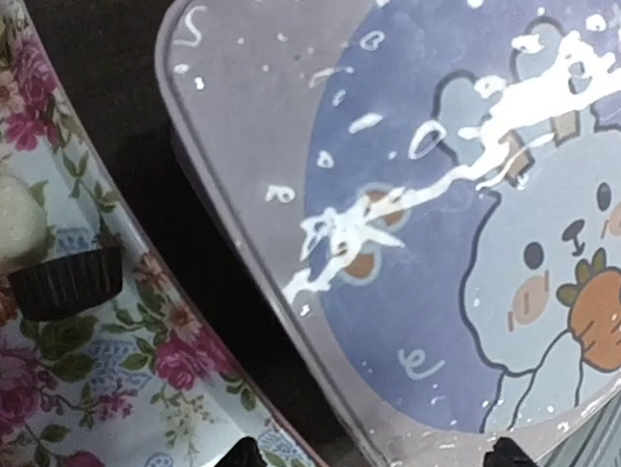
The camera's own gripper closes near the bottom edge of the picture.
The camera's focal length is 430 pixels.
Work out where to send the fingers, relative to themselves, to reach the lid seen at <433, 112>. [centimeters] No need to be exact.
Right by 1 centimetre, up by 7 centimetres and forward by 4 centimetres

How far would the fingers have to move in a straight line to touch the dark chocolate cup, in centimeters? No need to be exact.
10 centimetres

